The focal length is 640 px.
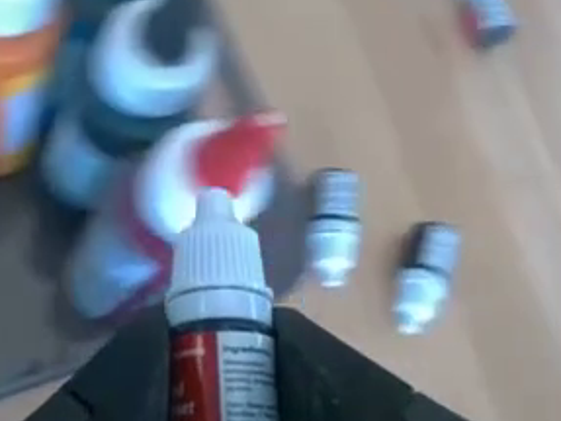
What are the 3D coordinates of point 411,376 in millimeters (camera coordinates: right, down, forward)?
(52, 69, 271)

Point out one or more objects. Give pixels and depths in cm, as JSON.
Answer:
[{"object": "small red-labelled bottle", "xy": [219, 386], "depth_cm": 8.8}, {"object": "white cap", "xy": [219, 261], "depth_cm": 10.0}]

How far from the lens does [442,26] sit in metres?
0.362

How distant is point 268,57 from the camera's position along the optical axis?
0.979ft

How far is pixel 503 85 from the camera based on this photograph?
1.205ft

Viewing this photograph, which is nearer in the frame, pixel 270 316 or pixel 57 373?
pixel 270 316

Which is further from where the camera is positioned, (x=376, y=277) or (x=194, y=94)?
(x=376, y=277)

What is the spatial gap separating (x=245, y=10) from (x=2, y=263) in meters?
0.168

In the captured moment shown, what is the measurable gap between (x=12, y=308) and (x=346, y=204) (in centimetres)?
13.9

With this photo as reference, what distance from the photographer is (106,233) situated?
169 mm

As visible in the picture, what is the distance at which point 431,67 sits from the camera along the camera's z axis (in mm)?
346

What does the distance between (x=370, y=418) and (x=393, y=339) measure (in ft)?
0.687

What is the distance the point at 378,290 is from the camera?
0.279 m

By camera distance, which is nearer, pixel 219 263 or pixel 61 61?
pixel 219 263

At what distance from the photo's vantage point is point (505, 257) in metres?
0.321

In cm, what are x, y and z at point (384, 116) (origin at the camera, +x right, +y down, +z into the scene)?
(4.7, -4.4, 31.8)

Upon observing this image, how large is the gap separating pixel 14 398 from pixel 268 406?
0.137 meters

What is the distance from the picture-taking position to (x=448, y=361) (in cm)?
28.3
